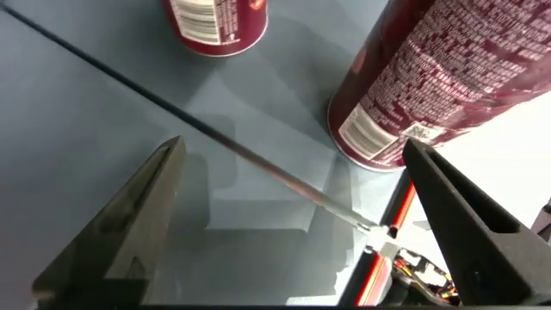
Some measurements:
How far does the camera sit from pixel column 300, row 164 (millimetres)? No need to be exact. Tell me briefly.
Somewhere near 176 millimeters.
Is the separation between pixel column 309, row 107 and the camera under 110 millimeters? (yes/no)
No.
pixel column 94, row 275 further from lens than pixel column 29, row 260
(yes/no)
No.
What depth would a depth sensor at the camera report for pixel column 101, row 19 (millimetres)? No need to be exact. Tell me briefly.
Its depth is about 195 millimeters.
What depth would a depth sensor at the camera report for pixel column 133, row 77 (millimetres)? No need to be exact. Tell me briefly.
Estimated at 185 millimeters.
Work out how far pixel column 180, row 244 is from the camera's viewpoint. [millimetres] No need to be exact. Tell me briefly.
157 millimeters from the camera.
